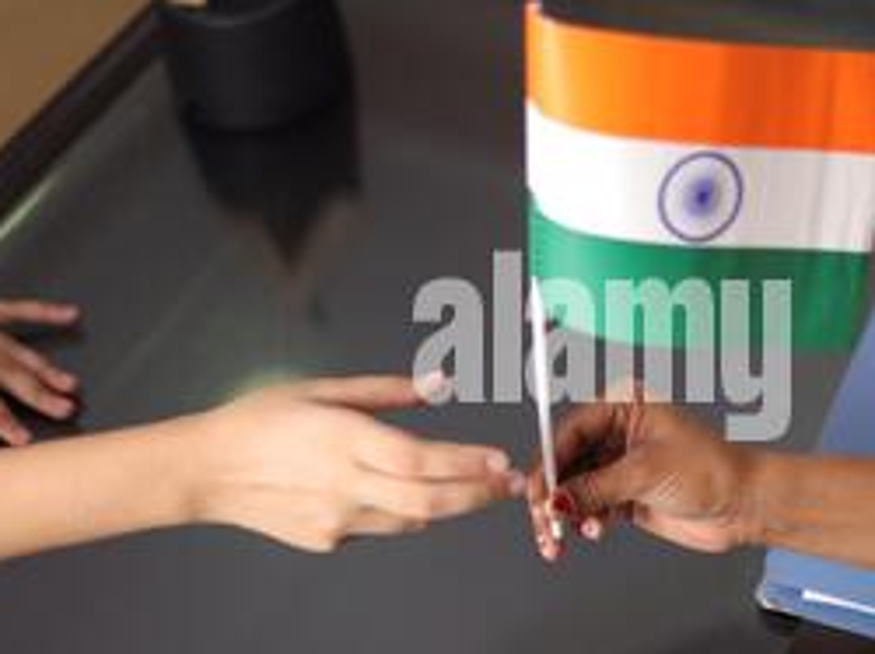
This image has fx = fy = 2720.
**Question:** depth of the indian flag
Roughly is fine.
**Answer:** 1.2 m

**Question:** What's the z-distance of the black cylindrical container from the camera? Roughly is fine.
**Answer:** 1.4 m

**Question:** In three-dimensional space, how far apart are the black cylindrical container near (253, 50) and pixel (390, 564)? Roughly is fine.
**Answer:** 0.3 m

**Question:** Depth of pixel (390, 564) from the viewer? Roughly is fine.
**Answer:** 1.3 m

